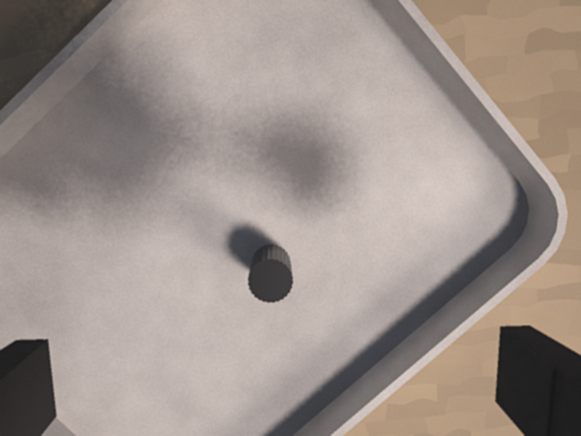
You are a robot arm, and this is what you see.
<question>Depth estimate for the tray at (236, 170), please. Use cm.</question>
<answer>19.2 cm.</answer>
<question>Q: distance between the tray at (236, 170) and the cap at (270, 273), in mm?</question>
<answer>50 mm.</answer>
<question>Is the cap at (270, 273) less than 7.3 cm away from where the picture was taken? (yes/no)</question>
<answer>No.</answer>
